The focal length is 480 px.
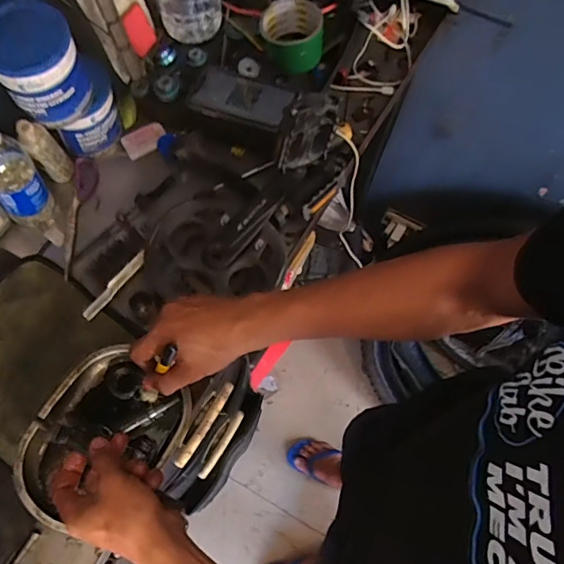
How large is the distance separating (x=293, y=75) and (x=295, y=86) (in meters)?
0.016

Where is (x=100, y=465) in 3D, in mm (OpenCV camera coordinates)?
(-166, 167, 411)

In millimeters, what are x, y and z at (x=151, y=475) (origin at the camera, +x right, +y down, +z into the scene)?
(-124, 184, 430)

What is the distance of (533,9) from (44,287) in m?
0.833

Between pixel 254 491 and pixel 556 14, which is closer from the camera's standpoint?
pixel 556 14

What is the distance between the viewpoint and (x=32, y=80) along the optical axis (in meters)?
0.577

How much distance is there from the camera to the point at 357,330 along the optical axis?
1.524ft

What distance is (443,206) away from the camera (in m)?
1.223

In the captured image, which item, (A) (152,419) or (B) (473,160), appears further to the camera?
(B) (473,160)

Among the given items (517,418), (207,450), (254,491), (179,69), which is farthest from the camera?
(254,491)

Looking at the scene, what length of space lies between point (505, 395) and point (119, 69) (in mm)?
665

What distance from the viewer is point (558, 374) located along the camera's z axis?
0.817 feet

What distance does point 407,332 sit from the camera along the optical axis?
0.465m

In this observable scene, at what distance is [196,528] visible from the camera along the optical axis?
1.237 meters

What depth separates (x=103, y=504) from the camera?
1.253ft

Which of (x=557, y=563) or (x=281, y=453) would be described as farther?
(x=281, y=453)

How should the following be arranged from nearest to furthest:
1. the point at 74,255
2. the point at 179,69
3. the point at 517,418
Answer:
the point at 517,418, the point at 74,255, the point at 179,69

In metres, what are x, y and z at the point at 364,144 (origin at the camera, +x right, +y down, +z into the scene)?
(0.120, -0.200, 0.761)

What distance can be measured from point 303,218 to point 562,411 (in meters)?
0.491

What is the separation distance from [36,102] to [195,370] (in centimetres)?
39.5

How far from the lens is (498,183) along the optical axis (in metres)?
1.117

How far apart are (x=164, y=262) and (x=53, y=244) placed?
0.177m

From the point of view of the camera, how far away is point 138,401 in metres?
0.562
